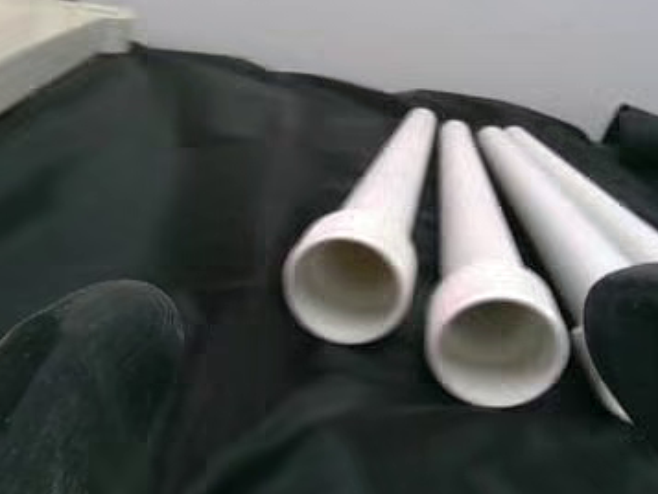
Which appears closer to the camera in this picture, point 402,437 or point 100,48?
point 402,437

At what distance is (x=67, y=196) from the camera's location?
36.5 centimetres

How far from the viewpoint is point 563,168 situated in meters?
0.403

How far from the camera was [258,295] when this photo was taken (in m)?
0.305

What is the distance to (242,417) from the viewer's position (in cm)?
23.4

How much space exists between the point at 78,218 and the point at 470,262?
0.595 feet

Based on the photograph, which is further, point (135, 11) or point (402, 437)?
point (135, 11)

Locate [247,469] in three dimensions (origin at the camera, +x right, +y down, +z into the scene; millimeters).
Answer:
(-23, 63, 213)

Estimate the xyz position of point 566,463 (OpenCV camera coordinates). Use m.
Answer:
(0.077, 0.070, 0.242)

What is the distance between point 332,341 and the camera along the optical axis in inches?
11.10

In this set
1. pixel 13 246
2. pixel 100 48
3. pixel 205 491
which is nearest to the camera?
pixel 205 491

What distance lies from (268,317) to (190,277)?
0.136 ft

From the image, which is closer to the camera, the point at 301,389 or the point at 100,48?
the point at 301,389

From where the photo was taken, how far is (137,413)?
3.36 inches

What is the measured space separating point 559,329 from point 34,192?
0.843 feet

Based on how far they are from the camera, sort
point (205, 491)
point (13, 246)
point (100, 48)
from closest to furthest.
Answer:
point (205, 491) < point (13, 246) < point (100, 48)

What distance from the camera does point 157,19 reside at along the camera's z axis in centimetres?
69.5

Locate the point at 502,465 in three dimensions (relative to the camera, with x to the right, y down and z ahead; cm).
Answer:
(5.5, 6.9, 23.5)

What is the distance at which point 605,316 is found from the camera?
0.098 m

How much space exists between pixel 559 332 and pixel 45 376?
21.3cm

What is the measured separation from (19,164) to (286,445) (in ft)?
0.818

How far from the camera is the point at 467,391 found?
0.264 metres
